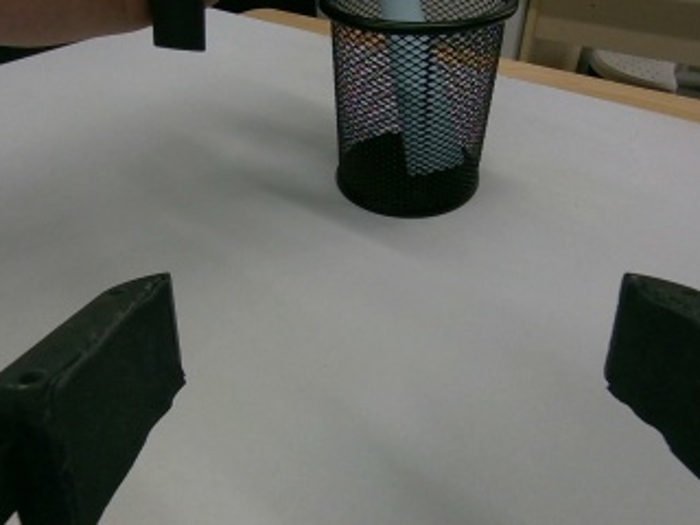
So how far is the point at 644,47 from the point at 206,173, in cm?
133.4 centimeters.

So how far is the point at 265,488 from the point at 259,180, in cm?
18.3 centimeters.

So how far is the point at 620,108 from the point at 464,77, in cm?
19.9 centimeters.

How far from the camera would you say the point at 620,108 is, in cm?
34.3 centimeters.

